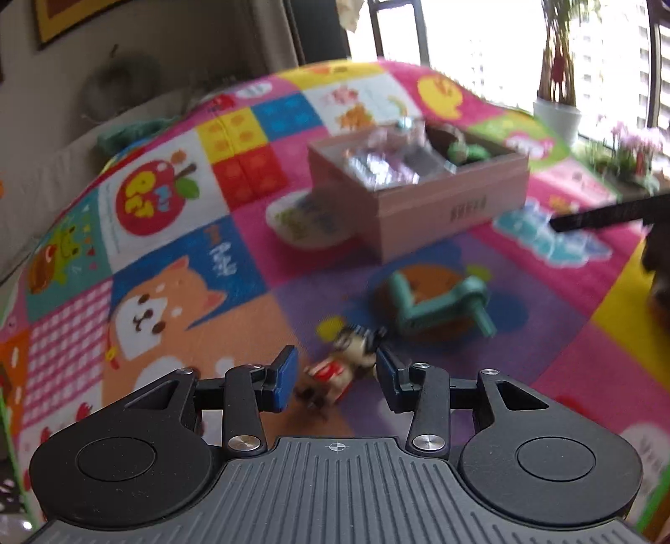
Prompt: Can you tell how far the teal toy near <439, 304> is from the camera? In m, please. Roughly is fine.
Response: About 0.21 m.

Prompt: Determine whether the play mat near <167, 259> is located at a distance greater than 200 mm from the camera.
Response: Yes.

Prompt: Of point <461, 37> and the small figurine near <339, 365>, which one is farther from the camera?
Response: Point <461, 37>.

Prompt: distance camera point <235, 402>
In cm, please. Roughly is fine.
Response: About 8 cm.

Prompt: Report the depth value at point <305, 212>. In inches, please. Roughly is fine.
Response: About 15 in.

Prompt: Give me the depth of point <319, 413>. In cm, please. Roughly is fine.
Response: About 18 cm.

